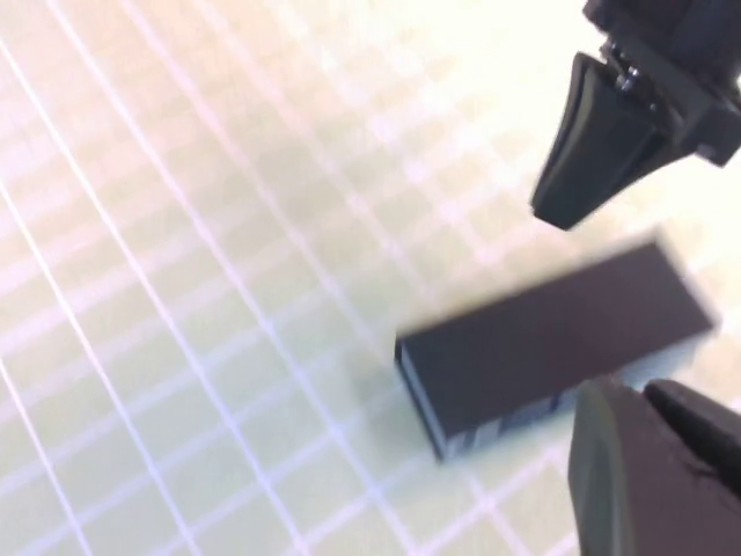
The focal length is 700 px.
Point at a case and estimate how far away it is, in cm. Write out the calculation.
Pixel: (556, 341)
Edges: (414, 401), (692, 290)
Apparent size = sqrt((692 - 414)^2 + (401 - 290)^2) = 299 px
Real size ≈ 16.2 cm
Depth = focal length * real size / apparent size = 700 * 16.2 / 299 = 37.9 cm
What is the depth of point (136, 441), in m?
0.39
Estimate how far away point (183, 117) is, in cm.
49.2
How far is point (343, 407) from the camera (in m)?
0.40
